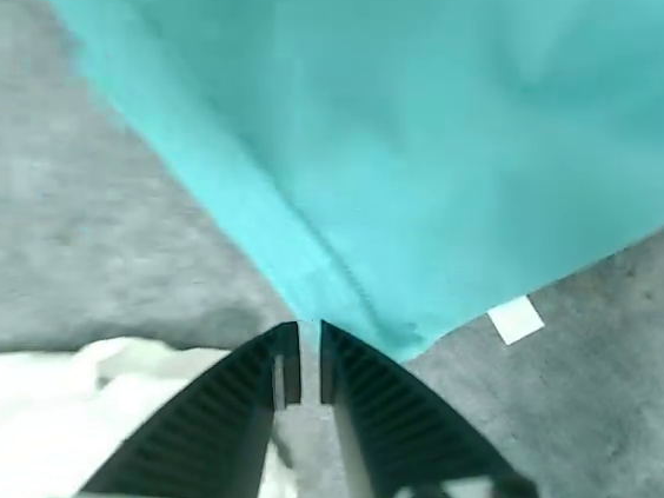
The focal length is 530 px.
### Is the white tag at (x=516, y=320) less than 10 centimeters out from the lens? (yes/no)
no

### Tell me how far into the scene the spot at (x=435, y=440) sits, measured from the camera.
9.0 centimeters

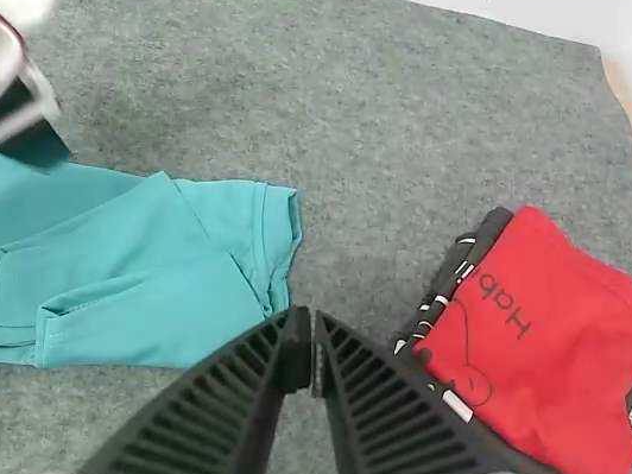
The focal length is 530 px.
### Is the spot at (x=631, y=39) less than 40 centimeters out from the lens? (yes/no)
no

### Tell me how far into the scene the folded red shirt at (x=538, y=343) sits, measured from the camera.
35.5 centimeters

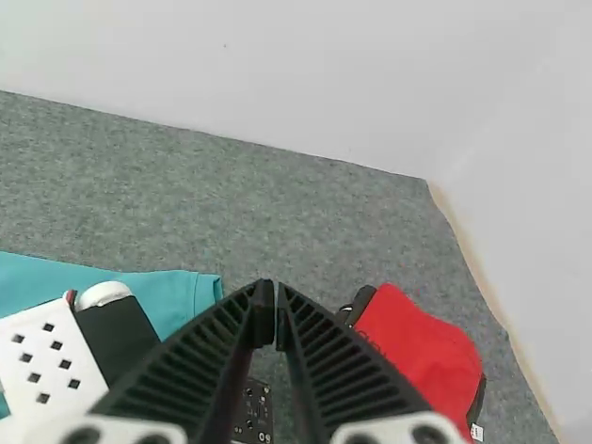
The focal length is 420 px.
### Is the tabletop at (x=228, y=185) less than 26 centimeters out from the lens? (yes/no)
no

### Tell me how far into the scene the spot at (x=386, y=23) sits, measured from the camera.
52.0 centimeters

